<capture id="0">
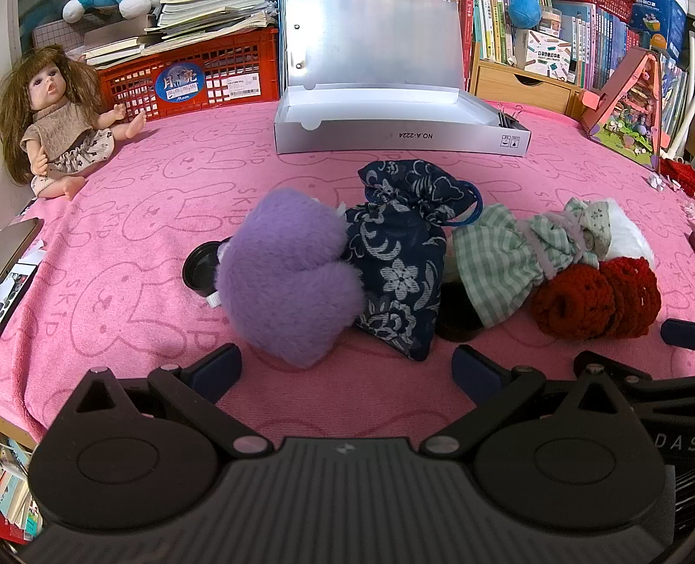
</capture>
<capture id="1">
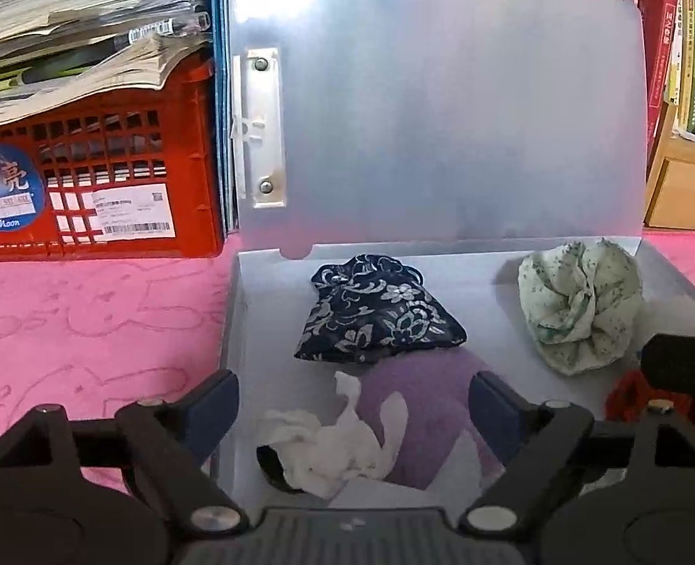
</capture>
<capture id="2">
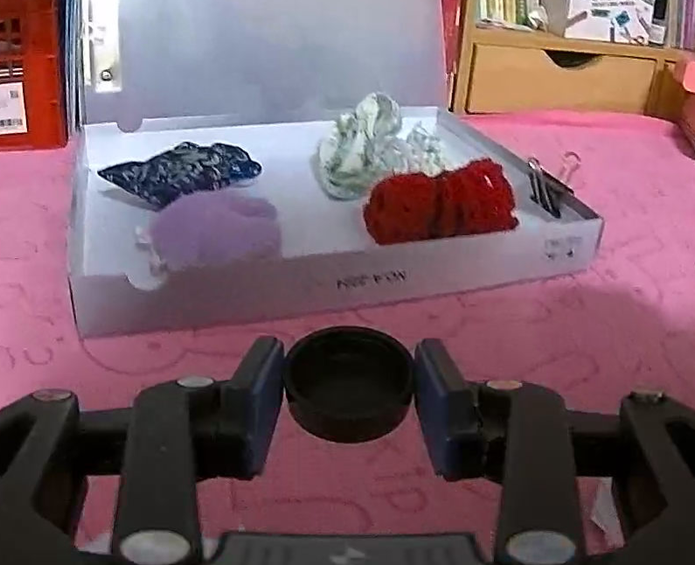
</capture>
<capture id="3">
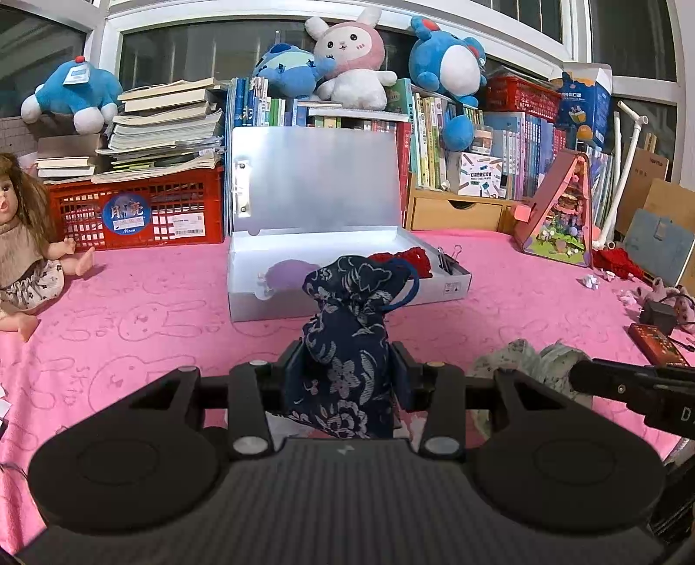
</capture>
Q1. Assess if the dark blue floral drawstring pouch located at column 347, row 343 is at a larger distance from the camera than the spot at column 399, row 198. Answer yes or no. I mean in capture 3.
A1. No.

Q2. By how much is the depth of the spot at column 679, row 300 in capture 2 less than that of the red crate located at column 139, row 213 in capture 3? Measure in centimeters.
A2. 12.7 cm.

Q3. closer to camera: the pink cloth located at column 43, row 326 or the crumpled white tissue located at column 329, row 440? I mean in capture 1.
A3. The crumpled white tissue.

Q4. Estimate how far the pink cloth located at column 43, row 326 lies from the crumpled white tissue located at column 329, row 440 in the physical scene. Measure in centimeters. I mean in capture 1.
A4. Approx. 21.5 cm.

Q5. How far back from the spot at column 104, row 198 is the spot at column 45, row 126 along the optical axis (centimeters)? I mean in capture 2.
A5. Approx. 7.4 cm.

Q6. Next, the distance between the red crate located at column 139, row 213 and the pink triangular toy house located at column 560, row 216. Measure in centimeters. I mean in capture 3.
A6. Approx. 84.4 cm.

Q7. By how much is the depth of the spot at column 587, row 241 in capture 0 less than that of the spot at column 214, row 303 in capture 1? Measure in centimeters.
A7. 15.1 cm.

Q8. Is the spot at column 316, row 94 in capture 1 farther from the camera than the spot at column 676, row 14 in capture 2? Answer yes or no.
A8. No.

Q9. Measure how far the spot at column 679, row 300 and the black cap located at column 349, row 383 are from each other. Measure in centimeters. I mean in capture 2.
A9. Approx. 29.6 cm.

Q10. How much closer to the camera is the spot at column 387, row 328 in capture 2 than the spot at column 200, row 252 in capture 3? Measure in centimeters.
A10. 18.4 cm.

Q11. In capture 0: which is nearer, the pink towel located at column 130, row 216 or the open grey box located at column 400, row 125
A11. The pink towel.

